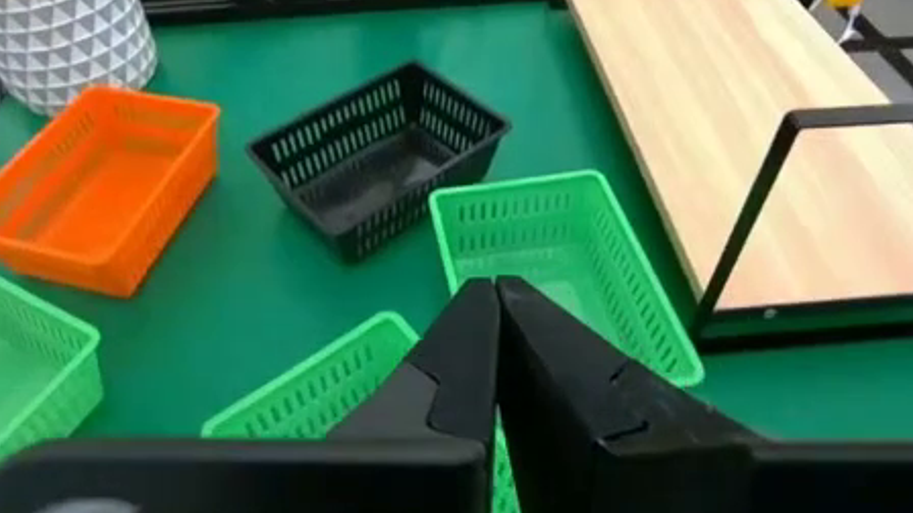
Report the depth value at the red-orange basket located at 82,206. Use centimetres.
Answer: roughly 48.2cm
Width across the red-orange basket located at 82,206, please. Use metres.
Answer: roughly 0.118m
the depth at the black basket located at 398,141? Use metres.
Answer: roughly 0.527m
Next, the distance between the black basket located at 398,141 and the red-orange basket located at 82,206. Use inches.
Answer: roughly 9.4in
